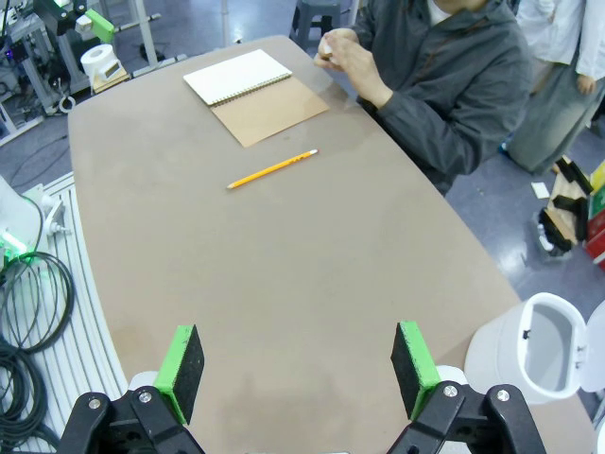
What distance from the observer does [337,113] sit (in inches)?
26.48

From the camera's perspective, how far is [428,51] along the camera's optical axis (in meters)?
0.571

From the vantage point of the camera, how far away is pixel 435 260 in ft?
1.722

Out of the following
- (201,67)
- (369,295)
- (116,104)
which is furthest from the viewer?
(201,67)

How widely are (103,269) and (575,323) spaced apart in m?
0.692

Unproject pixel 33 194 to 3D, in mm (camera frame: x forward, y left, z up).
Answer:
(676, 686, 107)

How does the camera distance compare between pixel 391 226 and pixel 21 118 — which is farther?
pixel 21 118

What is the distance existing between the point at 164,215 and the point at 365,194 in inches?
13.34

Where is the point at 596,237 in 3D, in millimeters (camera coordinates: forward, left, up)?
(1538, -1776, -8)

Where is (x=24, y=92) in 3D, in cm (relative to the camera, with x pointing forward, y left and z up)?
(189.8, 223.1, 115.2)

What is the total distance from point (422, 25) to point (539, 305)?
0.543m

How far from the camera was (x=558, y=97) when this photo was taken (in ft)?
4.477

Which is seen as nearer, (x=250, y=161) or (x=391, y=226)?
(x=391, y=226)

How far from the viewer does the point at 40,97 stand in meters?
1.676

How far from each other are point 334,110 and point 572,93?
1.519 metres

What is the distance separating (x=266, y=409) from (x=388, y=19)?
2.450 feet

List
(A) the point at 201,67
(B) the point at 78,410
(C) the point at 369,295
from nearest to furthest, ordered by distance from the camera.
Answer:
(B) the point at 78,410 → (C) the point at 369,295 → (A) the point at 201,67

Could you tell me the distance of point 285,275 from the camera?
0.497 metres

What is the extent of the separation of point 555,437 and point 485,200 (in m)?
1.604

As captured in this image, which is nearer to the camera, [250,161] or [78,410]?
[78,410]

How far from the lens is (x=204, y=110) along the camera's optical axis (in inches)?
25.80

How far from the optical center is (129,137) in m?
0.608

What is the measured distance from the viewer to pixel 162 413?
0.084m
